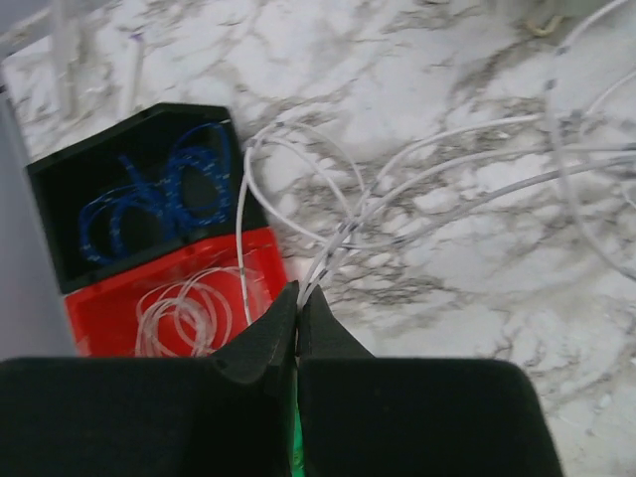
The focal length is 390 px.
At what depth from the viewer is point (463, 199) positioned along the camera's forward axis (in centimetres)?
35.5

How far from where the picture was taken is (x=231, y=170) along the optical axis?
1.123 ft

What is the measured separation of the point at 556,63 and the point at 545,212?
13.5 cm

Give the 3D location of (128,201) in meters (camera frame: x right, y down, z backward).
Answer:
(-0.191, -0.042, -0.384)

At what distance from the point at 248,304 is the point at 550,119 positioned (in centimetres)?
32.5

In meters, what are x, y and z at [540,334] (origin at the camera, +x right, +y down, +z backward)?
(0.192, 0.080, -0.339)

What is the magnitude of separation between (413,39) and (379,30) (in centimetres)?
3.5

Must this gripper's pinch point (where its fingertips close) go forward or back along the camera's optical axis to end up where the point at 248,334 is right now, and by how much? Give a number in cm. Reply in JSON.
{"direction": "back", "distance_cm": 5.5}

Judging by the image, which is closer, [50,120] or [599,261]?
[599,261]

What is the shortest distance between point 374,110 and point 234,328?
25.0cm

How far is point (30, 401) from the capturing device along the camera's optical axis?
0.031 metres

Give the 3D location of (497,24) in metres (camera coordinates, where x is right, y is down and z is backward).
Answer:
(0.163, -0.202, -0.356)

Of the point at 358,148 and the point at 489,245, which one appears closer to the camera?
the point at 489,245

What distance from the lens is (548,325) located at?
33.9cm

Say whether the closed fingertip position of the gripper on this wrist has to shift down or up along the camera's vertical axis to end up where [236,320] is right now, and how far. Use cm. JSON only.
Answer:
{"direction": "down", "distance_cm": 5.6}

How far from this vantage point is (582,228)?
0.337m

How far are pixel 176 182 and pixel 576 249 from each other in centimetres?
38.0

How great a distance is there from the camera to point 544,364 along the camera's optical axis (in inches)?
13.30

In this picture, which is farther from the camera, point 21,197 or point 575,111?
point 21,197

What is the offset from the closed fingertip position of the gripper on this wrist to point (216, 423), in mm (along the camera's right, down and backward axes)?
(-4, 0, 109)

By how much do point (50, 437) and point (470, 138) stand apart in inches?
14.93

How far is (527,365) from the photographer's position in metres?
0.340

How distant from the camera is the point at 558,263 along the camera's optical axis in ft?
1.113

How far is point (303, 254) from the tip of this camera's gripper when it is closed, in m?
0.228

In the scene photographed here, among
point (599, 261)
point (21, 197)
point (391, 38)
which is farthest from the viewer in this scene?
point (21, 197)

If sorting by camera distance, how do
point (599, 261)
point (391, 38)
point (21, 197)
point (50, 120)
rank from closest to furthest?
point (599, 261)
point (391, 38)
point (50, 120)
point (21, 197)

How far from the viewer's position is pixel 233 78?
39.6 cm
